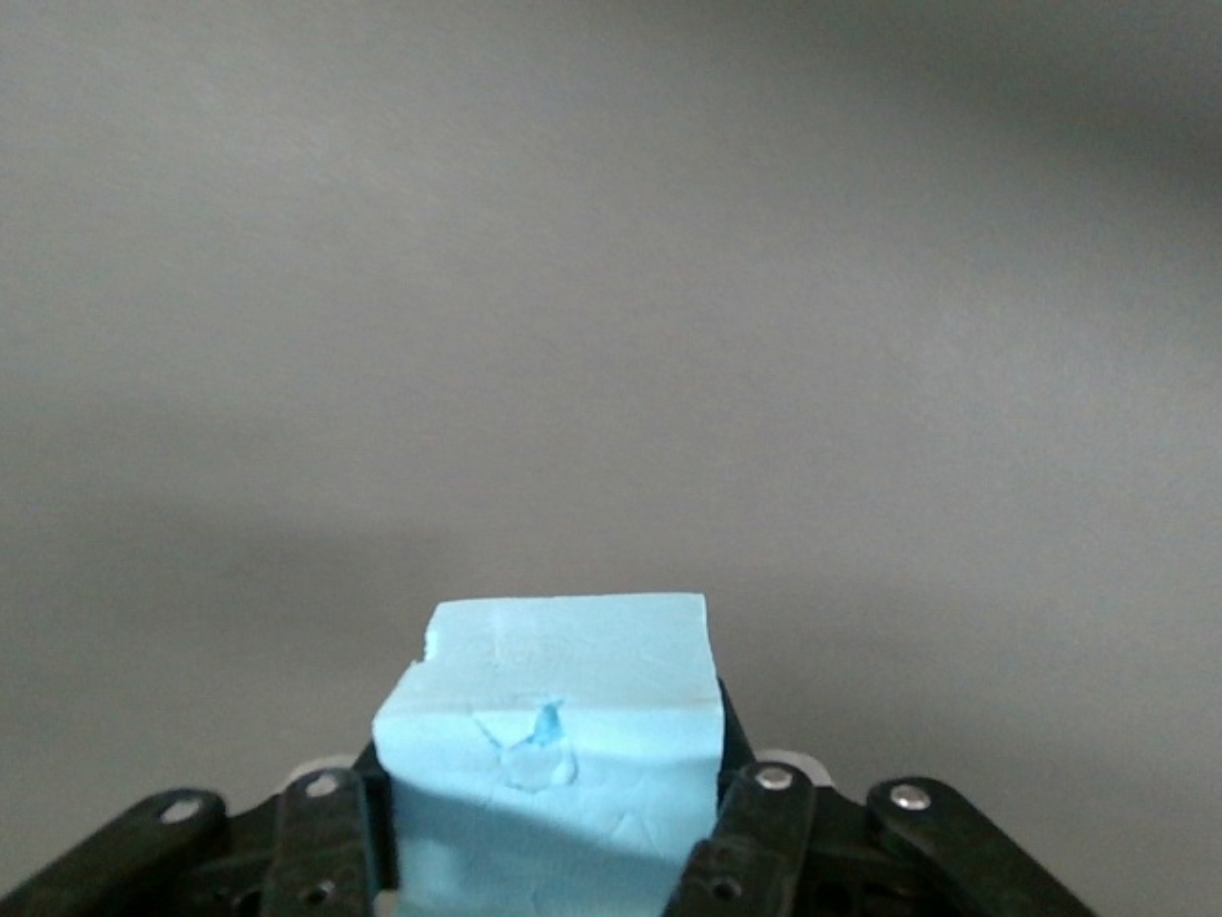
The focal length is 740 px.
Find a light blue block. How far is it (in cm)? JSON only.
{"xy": [548, 744], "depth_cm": 11.7}
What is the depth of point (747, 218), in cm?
33.2
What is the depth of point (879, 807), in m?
0.11
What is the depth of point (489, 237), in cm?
33.0
